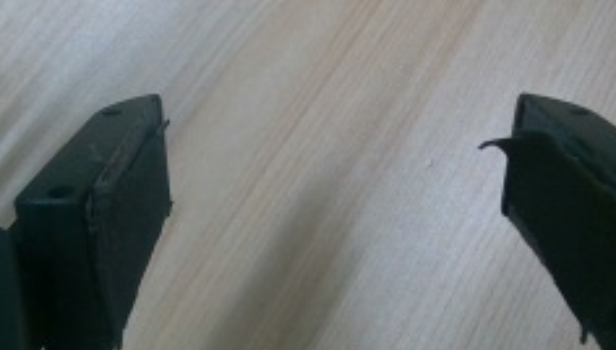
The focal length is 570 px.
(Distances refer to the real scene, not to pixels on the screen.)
how far away is pixel (x=82, y=241) from pixel (x=489, y=147) -> ~12.5 cm
What's the camera's distance to pixel (x=507, y=262)? -> ~15.7 cm
What distance is pixel (x=364, y=325) from the camera at? -> ~14.8 cm
Give me the range from the camera to pixel (x=16, y=11). -> ~15.3 cm
i need the depth for pixel (x=489, y=147) -> ~16.4 cm
nearer the camera? pixel (x=593, y=346) or pixel (x=82, y=241) -> pixel (x=82, y=241)
